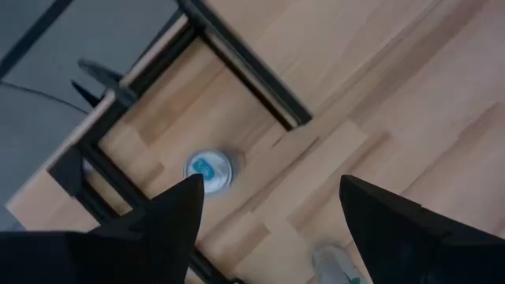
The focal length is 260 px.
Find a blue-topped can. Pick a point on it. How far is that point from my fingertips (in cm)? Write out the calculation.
Where the fingertips would meet: pixel (277, 189), depth ≈ 11.0 cm
Blue-topped can: pixel (209, 162), depth ≈ 26.3 cm
Ahead = object depth - fingertip depth = 26.3 - 11.0 = 15.3 cm
Right of the fingertips ≈ -5.6 cm
Down from the fingertips ≈ 0.0 cm
Distance = √(ahead² + right² + down²) = √(15.3² + (-5.6)² + 0.0²) = 16.3 cm
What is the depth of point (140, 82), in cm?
39.0
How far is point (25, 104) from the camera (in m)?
1.294
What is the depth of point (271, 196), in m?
0.390
